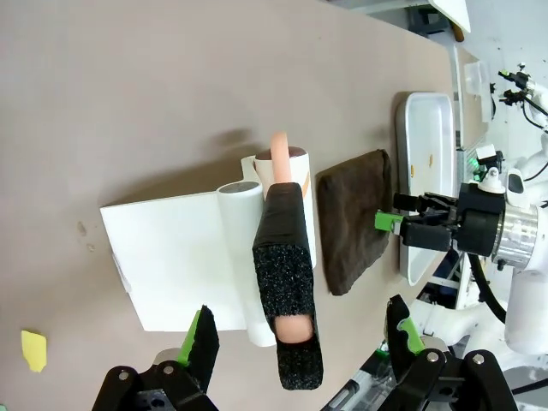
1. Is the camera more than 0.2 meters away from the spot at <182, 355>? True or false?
false
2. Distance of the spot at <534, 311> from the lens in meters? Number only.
0.27
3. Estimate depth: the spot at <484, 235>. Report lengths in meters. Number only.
0.33
